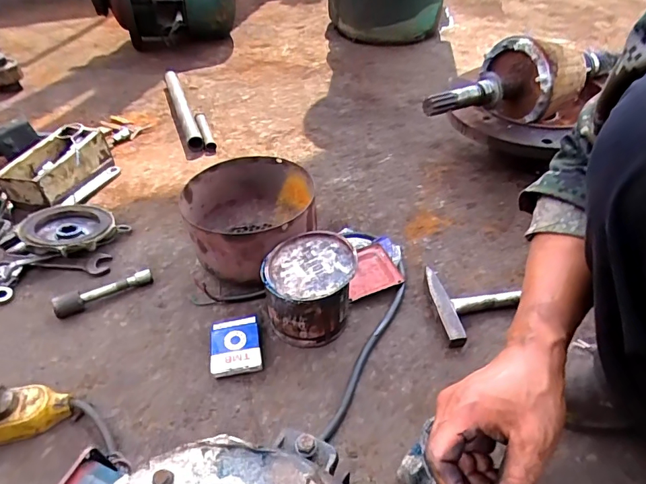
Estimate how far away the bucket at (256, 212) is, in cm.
70.8
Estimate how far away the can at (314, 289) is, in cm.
61.8
